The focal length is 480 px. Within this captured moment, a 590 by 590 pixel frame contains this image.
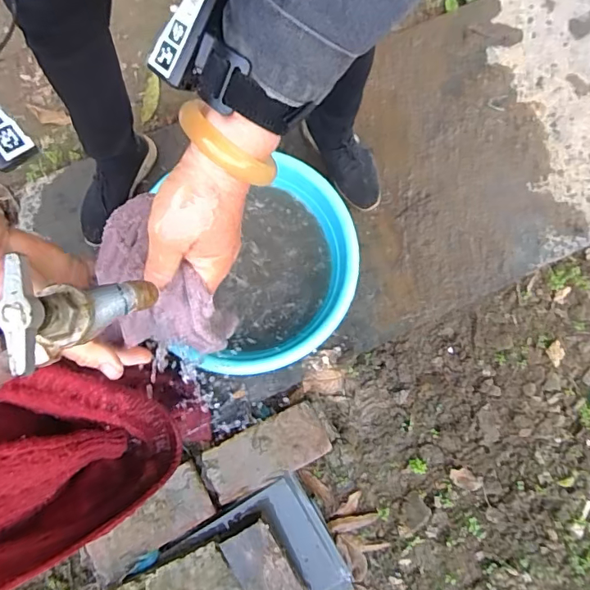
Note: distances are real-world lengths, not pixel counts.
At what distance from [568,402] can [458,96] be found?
2.475ft

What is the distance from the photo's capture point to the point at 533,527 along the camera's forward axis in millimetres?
1041

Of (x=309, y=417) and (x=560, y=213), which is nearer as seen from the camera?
(x=309, y=417)

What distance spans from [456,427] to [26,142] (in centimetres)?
98.8

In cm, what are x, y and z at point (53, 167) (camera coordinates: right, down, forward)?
(-54.7, -28.9, 109.6)

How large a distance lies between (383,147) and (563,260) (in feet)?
1.608

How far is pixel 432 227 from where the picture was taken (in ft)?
3.613

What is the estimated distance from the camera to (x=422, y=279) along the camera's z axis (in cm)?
106.1

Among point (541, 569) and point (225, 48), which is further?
point (541, 569)

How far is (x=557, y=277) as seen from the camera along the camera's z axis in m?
1.103

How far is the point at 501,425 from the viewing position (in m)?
1.067

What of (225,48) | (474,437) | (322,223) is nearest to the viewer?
(225,48)

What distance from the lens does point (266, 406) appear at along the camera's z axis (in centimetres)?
102.0

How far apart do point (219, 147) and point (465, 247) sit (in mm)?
903

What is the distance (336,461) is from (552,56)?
3.676 ft

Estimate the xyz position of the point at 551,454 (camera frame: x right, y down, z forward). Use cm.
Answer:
(56.6, 35.1, 106.5)

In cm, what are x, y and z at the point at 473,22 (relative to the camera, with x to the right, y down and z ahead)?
(44.5, -68.1, 120.8)

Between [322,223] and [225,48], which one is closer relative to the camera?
[225,48]

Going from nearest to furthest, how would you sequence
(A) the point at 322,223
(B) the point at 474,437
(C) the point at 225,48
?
1. (C) the point at 225,48
2. (A) the point at 322,223
3. (B) the point at 474,437

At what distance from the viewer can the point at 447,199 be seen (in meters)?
1.112

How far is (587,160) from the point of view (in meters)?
1.148

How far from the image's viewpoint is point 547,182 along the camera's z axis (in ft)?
3.717

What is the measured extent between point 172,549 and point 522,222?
1.030m
